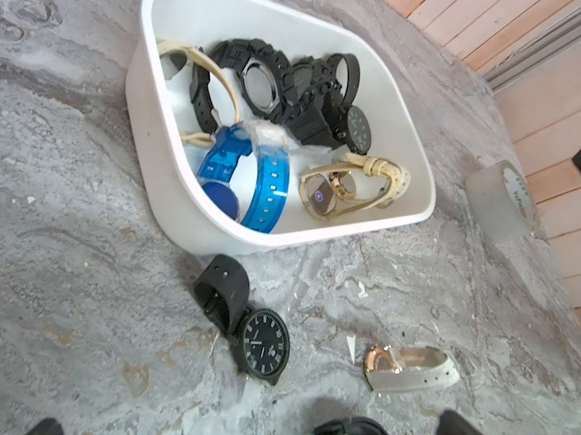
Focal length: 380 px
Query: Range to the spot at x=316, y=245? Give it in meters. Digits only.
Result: 0.311
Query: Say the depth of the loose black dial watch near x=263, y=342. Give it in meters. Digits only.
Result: 0.236
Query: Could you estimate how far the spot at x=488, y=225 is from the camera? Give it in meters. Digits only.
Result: 0.522
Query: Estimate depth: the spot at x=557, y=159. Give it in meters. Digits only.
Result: 0.741
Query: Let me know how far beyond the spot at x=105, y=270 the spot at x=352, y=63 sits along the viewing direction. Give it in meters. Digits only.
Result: 0.133
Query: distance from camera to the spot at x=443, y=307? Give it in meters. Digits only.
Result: 0.399
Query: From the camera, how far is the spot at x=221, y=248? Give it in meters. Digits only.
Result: 0.210
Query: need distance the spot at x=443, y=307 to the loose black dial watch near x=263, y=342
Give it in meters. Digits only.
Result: 0.233
